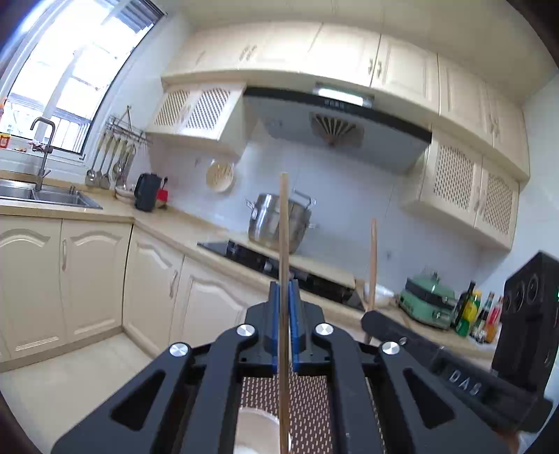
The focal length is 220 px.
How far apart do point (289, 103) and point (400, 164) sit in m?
0.69

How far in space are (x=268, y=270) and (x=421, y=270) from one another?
957 mm

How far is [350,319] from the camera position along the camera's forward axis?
2.209 ft

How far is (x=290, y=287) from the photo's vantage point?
0.12 m

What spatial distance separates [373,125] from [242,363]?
3.160 ft

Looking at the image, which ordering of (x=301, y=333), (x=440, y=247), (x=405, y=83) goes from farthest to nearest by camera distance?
(x=440, y=247) → (x=405, y=83) → (x=301, y=333)

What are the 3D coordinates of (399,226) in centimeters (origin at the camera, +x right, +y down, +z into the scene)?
(71.0, -4.7, 115.7)

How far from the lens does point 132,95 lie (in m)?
1.01

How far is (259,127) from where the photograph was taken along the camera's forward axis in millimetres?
1387

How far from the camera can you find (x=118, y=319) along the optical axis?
0.95 metres

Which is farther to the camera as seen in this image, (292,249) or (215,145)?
(215,145)

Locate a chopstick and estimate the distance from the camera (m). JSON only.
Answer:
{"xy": [284, 244], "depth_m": 0.131}

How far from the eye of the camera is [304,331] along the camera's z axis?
7.7 centimetres

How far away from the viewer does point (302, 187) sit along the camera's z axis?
131.2 centimetres

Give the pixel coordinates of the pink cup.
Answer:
[259, 430]

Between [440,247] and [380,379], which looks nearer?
[380,379]

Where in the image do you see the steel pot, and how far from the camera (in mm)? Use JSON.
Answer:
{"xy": [265, 221], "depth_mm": 972}

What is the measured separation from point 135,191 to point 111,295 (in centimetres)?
63.4

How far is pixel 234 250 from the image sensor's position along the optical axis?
3.293ft

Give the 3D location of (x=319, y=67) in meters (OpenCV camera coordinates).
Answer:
(0.199, -0.861, 0.853)
